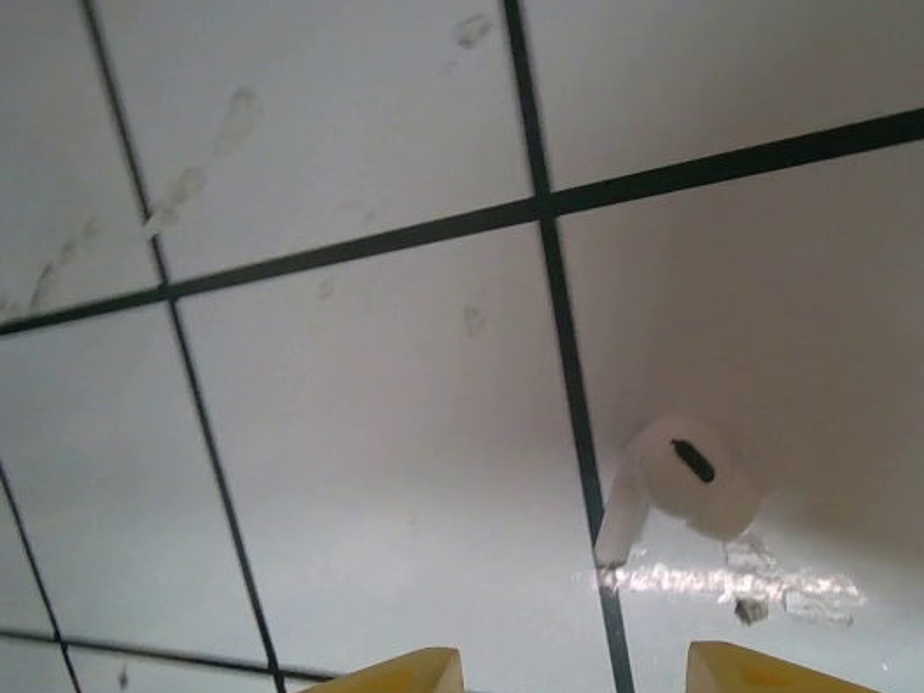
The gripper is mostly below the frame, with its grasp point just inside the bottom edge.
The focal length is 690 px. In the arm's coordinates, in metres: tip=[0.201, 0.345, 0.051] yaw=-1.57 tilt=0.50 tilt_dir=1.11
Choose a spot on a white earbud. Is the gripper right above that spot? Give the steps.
White earbud: pixel (678, 469)
Going straight down, the gripper lands at: (662, 568)
Gap right in the picture ≈ 0.002 m
Gap up in the picture ≈ 0.020 m
Picture right, in the arm's axes = (cos(yaw), sin(yaw)) = (cos(-1.57), sin(-1.57)) = (0.001, -1.000)
Picture up, in the arm's axes = (-sin(yaw), cos(yaw)) = (1.000, 0.001)
Move = gap right × picture right + gap up × picture up = 0.002 × (0.001, -1.000) + 0.020 × (1.000, 0.001) = (0.020, -0.002) m
Target = tip + move = (0.201, 0.345) + (0.020, -0.002) = (0.221, 0.343) m
Length of the move = √(0.020² + (-0.002)²) = 0.02010 m
Lined up (within 0.02 m)? 0.02010 ≥ 0.02, so no
